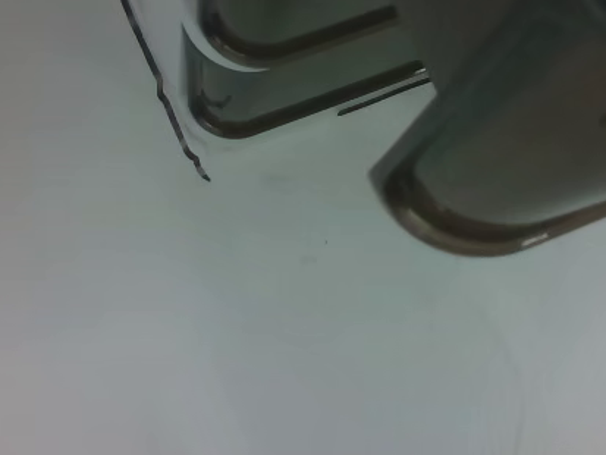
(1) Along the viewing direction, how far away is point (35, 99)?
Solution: about 34.5 cm
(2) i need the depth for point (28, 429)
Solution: about 34.5 cm
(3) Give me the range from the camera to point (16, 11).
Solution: about 34.5 cm
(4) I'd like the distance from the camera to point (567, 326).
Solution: about 34.6 cm
